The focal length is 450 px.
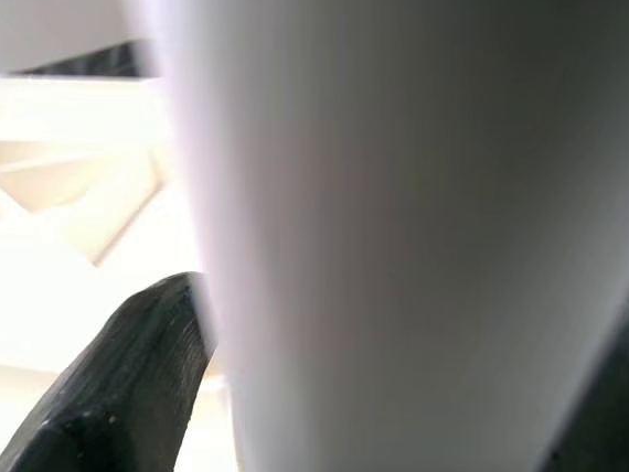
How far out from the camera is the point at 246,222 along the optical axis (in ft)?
0.200

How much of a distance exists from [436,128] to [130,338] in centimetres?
5.1

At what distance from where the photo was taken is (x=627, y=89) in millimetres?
62

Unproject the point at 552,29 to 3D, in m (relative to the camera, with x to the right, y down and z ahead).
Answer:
(0.021, -0.019, 0.040)

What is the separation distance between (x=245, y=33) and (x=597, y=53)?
39 millimetres

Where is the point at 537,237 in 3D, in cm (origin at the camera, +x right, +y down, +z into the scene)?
(3.3, 0.0, 6.6)

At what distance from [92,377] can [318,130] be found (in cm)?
4.4

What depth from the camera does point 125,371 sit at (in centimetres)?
6.0

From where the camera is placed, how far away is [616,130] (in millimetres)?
73

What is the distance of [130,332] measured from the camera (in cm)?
6.5

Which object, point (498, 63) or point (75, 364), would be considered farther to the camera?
point (75, 364)

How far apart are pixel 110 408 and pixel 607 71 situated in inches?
2.95

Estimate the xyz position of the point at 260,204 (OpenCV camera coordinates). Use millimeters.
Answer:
(-7, -4, 57)

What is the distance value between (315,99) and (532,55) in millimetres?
21

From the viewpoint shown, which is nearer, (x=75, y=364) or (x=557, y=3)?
(x=557, y=3)

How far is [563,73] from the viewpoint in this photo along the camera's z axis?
47mm

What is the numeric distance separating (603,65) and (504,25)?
0.074 ft

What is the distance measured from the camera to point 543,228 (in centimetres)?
6.7

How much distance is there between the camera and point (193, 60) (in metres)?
0.056

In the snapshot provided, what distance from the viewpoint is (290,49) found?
0.143ft
